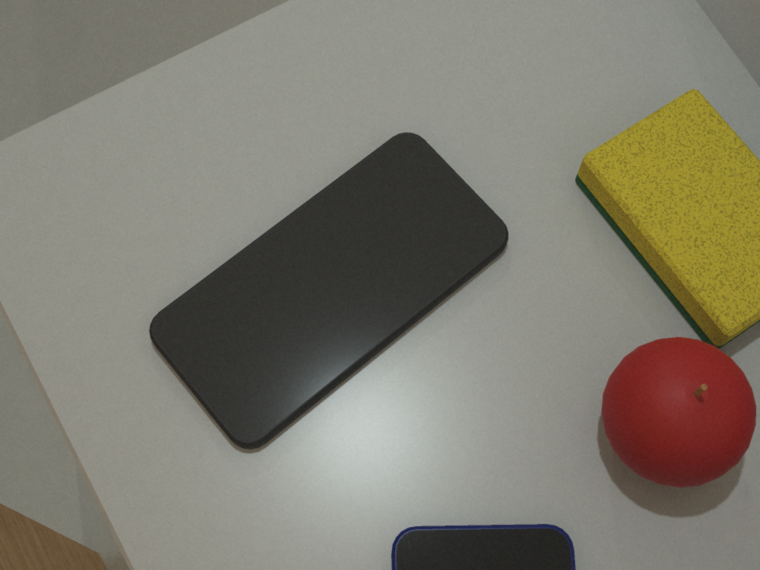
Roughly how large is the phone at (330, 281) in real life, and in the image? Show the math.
Physical size ≈ 15.8 cm
Edges: (193, 393), (461, 177)
Size in the image = √((461 - 193)² + (393 - 177)²) = 344 px
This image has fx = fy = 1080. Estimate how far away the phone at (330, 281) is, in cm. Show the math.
Distance = focal length × physical size / size in the image = 1080 × 15.8 / 344 = 49.6 cm
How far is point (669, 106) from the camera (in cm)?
50.3
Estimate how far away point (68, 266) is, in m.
0.500
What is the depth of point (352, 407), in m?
0.477
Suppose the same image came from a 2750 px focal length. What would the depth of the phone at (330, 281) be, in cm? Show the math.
Distance = focal length × physical size / size in the image = 2750 × 15.8 / 344 = 126.3 cm
